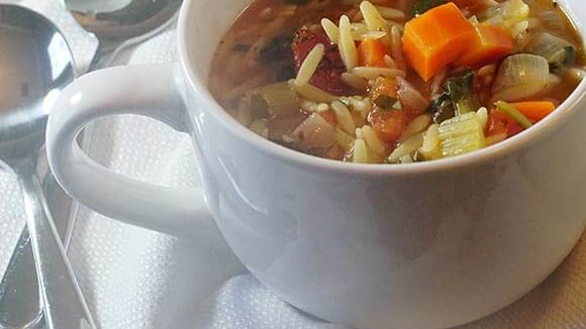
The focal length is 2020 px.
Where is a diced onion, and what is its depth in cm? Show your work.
Location: (520, 77)
Edges: (492, 92), (548, 64)
Span in pixels = √((548 - 492)² + (92 - 64)²) = 63 px
Physical span ≈ 1.5 cm
Depth = focal length · physical span / span in pixels = 2020 · 1.5 / 63 = 48.1 cm
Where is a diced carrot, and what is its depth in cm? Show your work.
Location: (436, 38)
Edges: (410, 64), (462, 13)
Span in pixels = √((462 - 410)² + (64 - 13)²) = 73 px
Physical span ≈ 1.8 cm
Depth = focal length · physical span / span in pixels = 2020 · 1.8 / 73 = 49.8 cm
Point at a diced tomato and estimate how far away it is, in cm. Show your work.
Location: (387, 110)
Edges: (382, 77), (392, 143)
Span in pixels = √((392 - 382)² + (143 - 77)²) = 67 px
Physical span ≈ 1.6 cm
Depth = focal length · physical span / span in pixels = 2020 · 1.6 / 67 = 48.2 cm
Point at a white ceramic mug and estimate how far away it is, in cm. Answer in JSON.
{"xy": [343, 204], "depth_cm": 44.5}
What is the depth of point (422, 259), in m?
0.455
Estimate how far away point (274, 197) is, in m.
0.454
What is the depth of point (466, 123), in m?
0.470
